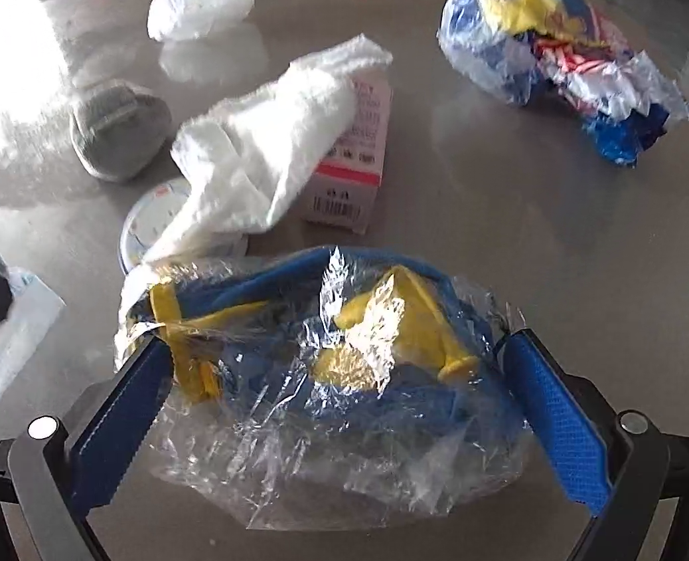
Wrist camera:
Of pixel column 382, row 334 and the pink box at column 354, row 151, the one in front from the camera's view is pixel column 382, row 334.
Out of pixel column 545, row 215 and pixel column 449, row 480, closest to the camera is pixel column 449, row 480.
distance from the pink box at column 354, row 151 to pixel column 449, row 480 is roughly 113 millimetres
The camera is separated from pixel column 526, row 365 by 95 millimetres.
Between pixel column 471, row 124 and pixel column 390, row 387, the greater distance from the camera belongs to pixel column 471, row 124.
